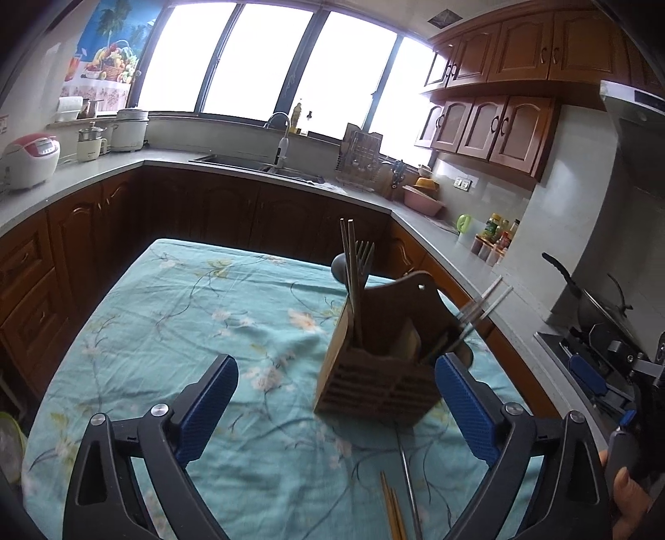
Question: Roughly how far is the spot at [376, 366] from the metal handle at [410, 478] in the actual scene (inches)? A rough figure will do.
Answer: 7 inches

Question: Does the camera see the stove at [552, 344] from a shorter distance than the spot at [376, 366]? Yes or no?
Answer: No

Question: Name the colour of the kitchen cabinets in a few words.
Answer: Reddish brown

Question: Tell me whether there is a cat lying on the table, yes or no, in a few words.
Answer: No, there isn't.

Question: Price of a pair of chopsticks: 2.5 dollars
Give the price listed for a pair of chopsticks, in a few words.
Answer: 2.5 dollars

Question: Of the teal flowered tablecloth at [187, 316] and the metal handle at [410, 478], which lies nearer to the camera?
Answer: The metal handle

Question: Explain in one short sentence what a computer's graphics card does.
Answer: A graphics card processes and produces the images shown on a computer's display.

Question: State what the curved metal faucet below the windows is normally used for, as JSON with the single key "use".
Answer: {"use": "running water for washing"}

